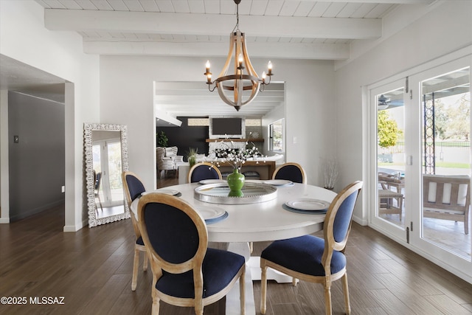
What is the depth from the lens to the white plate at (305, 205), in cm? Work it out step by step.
Edges: (285, 205), (329, 205)
Actual size across the line of sight ≈ 28.8 cm
Apparent size = 329 - 285 = 44 px
Focal length ≈ 260 px
Distance from the camera = focal length · actual size / apparent size = 260 · 28.8 / 44 = 170.2 cm
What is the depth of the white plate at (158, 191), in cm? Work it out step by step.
Edges: (142, 192), (180, 193)
Actual size across the line of sight ≈ 29.9 cm
Apparent size = √((180 - 142)² + (193 - 192)²) = 38 px
Distance from the camera = focal length · actual size / apparent size = 260 · 29.9 / 38 = 204.6 cm
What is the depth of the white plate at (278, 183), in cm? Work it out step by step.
Edges: (263, 182), (293, 182)
Actual size across the line of sight ≈ 30.1 cm
Apparent size = 293 - 263 = 30 px
Distance from the camera = focal length · actual size / apparent size = 260 · 30.1 / 30 = 260.9 cm
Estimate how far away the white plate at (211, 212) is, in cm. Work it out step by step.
Edges: (198, 212), (226, 212)
Actual size across the line of sight ≈ 16.2 cm
Apparent size = 226 - 198 = 28 px
Distance from the camera = focal length · actual size / apparent size = 260 · 16.2 / 28 = 150.4 cm
